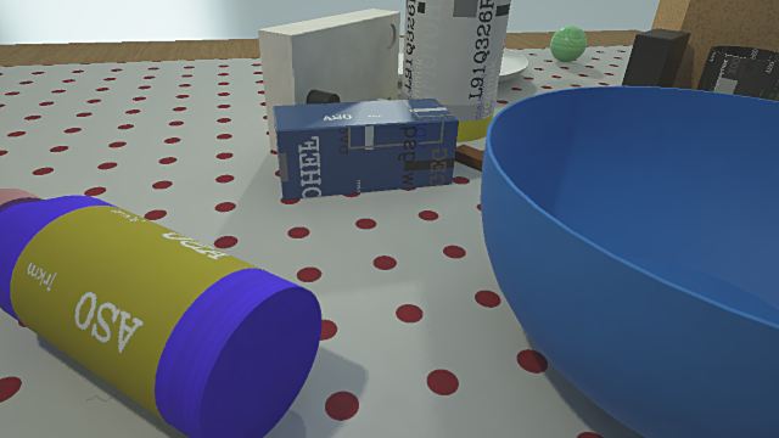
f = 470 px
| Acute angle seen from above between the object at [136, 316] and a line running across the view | 30° |
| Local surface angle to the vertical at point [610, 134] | 10° |
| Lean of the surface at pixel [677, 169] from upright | 19° |
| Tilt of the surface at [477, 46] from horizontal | 90° |
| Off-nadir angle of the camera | 59° |
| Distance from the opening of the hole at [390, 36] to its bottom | 0.3 cm |
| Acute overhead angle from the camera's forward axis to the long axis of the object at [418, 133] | 74° |
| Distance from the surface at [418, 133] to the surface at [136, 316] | 17.0 cm |
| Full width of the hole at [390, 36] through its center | 1.7 cm |
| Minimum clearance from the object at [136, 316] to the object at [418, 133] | 8.0 cm |
